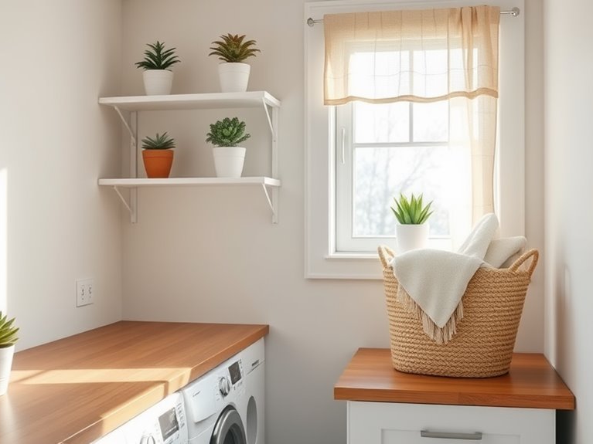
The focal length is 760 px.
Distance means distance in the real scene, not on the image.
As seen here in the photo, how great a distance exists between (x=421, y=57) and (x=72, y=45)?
1.22 metres

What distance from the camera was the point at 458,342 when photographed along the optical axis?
7.35 ft

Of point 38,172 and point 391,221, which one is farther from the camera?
point 391,221

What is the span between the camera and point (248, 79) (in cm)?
283

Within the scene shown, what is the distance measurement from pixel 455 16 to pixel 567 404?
1371 mm

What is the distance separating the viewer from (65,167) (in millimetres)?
2552

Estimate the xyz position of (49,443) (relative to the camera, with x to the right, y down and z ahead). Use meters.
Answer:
(-0.43, 0.39, 1.34)

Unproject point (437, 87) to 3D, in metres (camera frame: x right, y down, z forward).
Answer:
(0.50, -0.48, 2.68)

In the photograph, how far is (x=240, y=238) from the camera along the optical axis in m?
2.87

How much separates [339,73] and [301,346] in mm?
1007

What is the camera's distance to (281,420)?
2.83 metres

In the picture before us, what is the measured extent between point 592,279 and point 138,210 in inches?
69.7

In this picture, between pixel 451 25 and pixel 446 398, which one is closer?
pixel 446 398

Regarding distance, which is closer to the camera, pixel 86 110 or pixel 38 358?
pixel 38 358

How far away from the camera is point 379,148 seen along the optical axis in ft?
9.32

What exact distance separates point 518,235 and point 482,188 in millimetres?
207

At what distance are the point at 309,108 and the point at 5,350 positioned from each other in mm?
1439

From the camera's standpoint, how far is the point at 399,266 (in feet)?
7.41

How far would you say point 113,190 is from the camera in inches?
114

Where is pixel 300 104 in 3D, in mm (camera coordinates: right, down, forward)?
(14, -436, 2814)

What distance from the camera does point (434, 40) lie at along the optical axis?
8.85 feet
